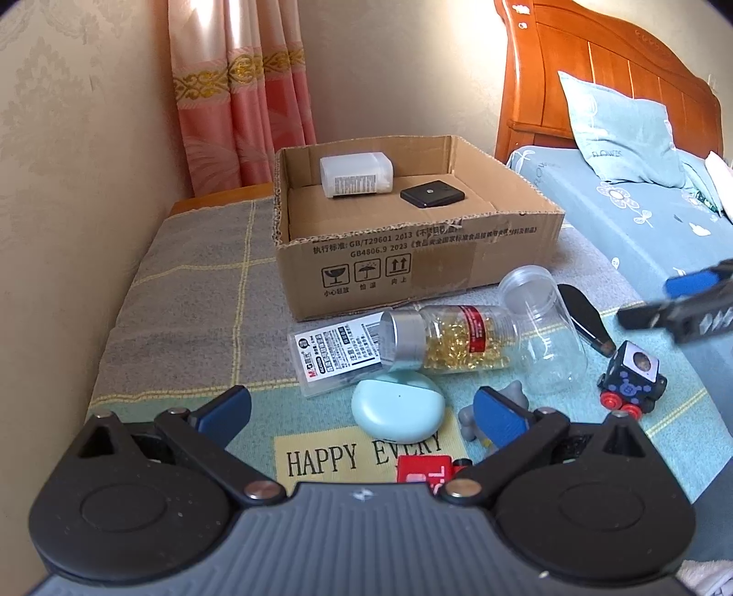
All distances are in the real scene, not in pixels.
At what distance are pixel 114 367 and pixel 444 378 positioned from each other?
276 mm

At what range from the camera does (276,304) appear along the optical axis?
11.62 inches

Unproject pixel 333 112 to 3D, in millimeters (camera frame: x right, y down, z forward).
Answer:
(-96, -646, 991)

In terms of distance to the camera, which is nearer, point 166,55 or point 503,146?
point 166,55

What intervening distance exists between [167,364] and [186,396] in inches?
1.51

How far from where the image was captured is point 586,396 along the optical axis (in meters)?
0.22

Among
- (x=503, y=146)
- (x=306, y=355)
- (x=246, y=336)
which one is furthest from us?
(x=503, y=146)

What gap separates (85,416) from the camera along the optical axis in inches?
8.32

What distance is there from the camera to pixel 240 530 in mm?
47

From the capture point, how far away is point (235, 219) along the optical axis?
399 mm

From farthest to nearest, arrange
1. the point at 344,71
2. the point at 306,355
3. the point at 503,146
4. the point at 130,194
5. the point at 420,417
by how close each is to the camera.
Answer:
the point at 503,146 → the point at 344,71 → the point at 130,194 → the point at 306,355 → the point at 420,417

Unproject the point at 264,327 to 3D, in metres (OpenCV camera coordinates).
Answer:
(-0.082, 0.016, 0.275)

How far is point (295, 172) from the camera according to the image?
42.3 centimetres

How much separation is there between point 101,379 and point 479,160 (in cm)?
48.1

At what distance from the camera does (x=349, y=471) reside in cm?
19.3

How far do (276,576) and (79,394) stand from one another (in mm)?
292

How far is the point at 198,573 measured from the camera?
0.115 ft

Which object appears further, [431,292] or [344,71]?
[344,71]

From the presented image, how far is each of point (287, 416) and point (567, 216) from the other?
88.4cm

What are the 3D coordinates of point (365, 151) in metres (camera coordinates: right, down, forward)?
(0.004, -0.210, 0.427)

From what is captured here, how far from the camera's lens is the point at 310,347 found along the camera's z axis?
0.25 meters

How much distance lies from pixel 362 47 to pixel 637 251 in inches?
38.24

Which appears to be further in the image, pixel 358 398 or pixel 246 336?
pixel 246 336
